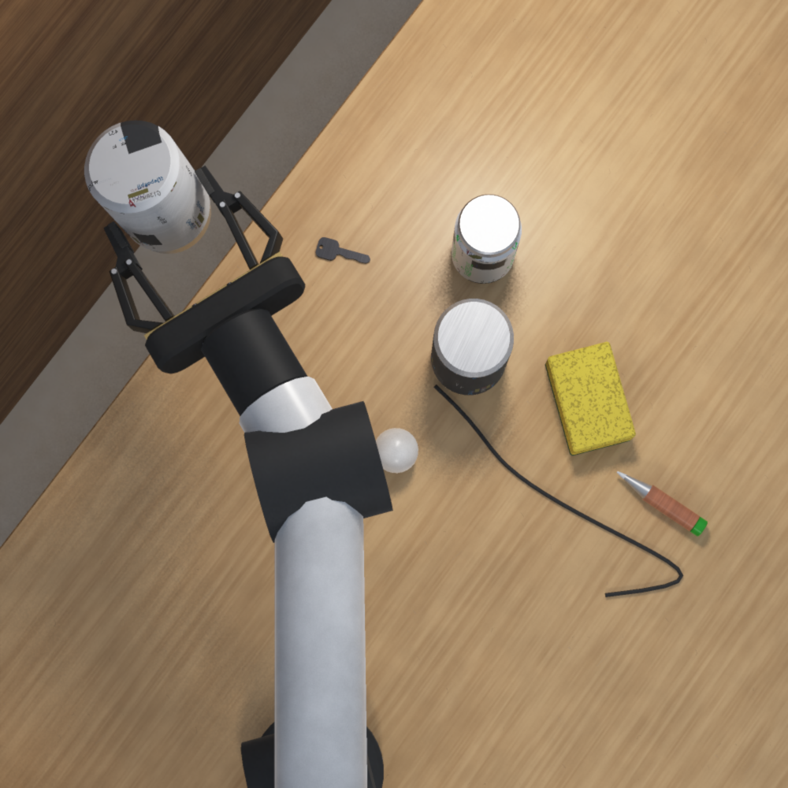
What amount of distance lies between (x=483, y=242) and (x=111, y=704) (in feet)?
1.837

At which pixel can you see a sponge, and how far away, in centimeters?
[589,398], 158.8 centimeters

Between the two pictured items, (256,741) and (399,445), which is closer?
(256,741)

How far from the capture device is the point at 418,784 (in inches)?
61.49

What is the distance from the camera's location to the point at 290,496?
1319 mm

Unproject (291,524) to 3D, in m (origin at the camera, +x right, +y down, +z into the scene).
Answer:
(-0.081, 0.104, 1.323)

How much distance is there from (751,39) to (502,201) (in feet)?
1.150

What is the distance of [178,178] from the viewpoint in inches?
54.05

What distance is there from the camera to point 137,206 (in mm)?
1364

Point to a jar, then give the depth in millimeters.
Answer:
(485,239), 1529 millimeters

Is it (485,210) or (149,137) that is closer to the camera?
(149,137)

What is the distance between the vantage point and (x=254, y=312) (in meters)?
1.376

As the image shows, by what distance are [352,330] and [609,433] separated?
271 mm

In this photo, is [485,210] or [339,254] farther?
[339,254]

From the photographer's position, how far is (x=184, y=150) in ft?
7.240

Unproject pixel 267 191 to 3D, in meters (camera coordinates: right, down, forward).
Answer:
(-0.177, -0.282, 2.316)

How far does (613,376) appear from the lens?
5.220 ft

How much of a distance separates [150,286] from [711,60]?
2.114ft

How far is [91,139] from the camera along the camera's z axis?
6.154 ft
